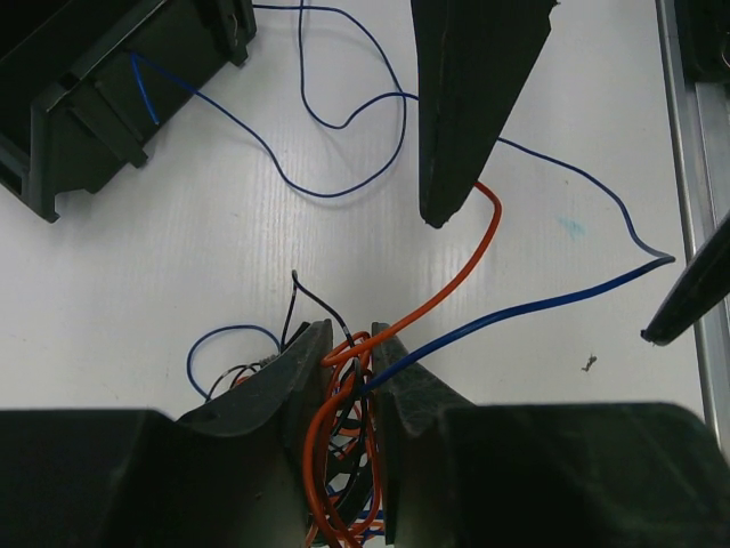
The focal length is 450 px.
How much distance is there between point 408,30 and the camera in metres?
0.299

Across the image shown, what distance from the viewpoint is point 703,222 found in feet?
0.955

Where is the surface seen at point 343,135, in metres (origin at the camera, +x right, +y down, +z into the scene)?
(-0.015, -0.091, 0.279)

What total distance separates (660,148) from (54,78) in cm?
39.0

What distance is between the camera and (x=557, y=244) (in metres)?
0.278

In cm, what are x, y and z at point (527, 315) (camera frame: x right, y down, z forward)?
(9.6, 2.1, 26.8)

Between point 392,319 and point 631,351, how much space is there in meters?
0.147

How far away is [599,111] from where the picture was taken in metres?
0.301

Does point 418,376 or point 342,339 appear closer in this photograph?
point 418,376

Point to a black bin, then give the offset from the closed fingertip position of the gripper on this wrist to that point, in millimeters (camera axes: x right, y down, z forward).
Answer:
(81, 103), offset (-121, -94, 45)

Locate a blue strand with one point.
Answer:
[536, 306]

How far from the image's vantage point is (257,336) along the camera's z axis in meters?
0.250

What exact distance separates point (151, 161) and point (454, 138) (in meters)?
0.226

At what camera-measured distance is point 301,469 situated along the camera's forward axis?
8.0cm

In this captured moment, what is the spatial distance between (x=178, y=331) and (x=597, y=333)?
0.245 meters

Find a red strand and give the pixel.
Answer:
[460,277]

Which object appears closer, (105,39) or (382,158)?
(105,39)

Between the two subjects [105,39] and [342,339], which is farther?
[342,339]

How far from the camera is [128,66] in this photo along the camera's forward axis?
8.12 inches

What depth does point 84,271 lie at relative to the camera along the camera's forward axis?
9.76 inches
